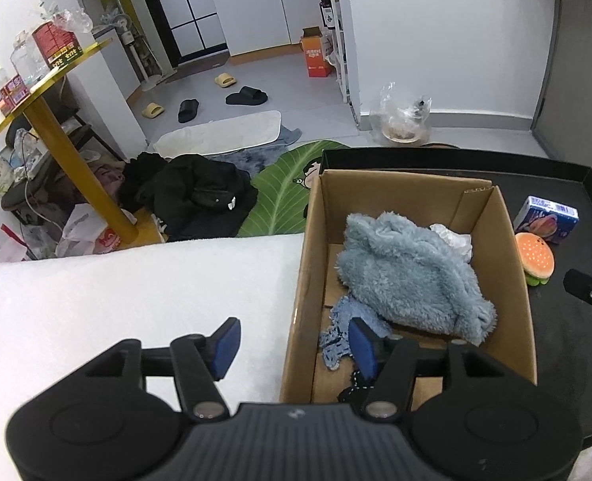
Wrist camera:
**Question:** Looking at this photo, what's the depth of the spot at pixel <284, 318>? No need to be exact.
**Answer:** The spot at pixel <284, 318> sits about 26 centimetres away.

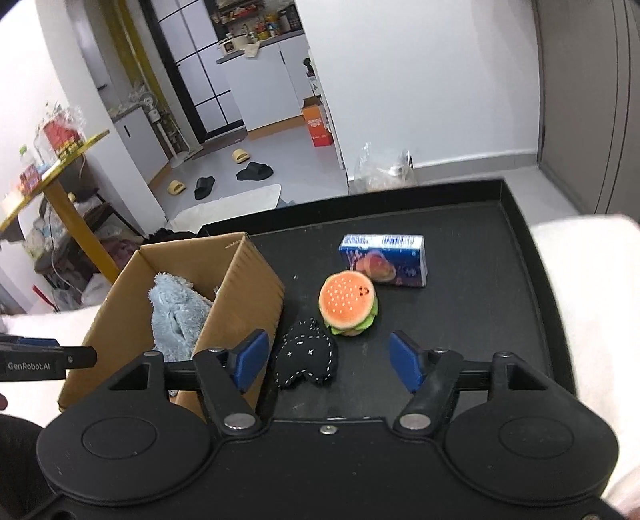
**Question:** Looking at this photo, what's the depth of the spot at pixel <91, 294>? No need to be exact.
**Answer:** The spot at pixel <91, 294> sits about 88 centimetres away.

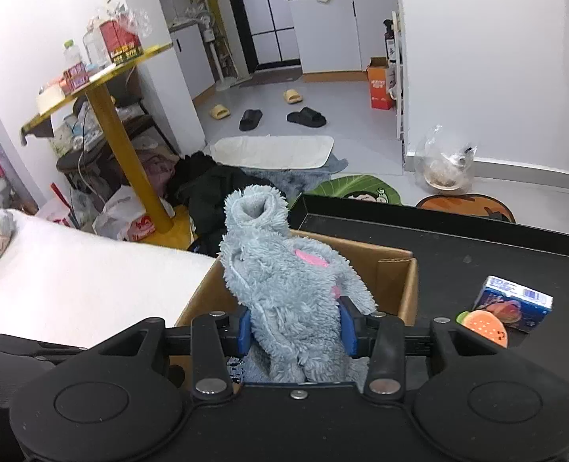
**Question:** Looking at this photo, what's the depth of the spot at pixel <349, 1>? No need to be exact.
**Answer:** The spot at pixel <349, 1> sits about 152 centimetres away.

